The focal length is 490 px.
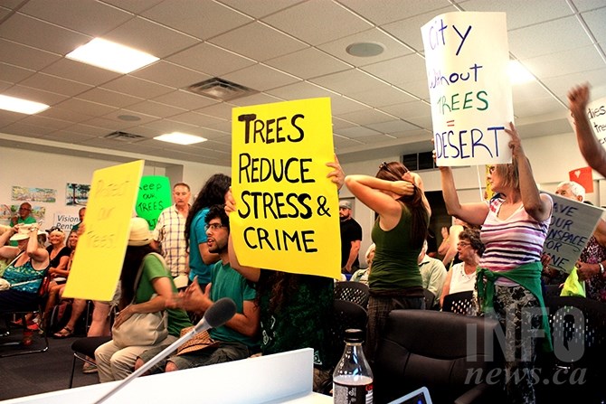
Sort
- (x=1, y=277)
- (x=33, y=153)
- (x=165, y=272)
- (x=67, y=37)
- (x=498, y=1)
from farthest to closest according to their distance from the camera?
(x=33, y=153), (x=1, y=277), (x=67, y=37), (x=498, y=1), (x=165, y=272)

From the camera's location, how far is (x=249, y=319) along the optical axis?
1941 mm

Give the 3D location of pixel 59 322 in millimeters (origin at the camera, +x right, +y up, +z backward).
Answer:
(-2807, -1385, -5668)

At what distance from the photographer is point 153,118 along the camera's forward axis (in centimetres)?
672

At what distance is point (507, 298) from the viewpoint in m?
1.80

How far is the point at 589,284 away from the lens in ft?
9.25

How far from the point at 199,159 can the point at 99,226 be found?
8870mm

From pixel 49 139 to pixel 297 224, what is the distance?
812 centimetres

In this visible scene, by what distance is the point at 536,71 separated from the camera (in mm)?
4621

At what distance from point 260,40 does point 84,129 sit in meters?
4.49

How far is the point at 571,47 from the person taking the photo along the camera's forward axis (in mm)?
4078

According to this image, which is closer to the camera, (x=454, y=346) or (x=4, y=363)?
(x=454, y=346)

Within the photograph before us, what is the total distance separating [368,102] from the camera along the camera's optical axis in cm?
573

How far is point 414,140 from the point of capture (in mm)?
7469

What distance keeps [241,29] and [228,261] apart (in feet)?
7.98

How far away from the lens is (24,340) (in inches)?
195

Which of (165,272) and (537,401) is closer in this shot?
(537,401)

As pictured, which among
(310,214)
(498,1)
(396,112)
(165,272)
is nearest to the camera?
(310,214)

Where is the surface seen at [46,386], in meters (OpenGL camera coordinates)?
(-1.87, -1.35, -3.59)

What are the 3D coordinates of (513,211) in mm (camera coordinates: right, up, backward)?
(815, -39, -1906)

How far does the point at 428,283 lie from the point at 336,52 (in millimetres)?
2128

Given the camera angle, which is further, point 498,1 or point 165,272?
point 498,1

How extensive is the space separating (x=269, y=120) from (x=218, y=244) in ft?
2.75
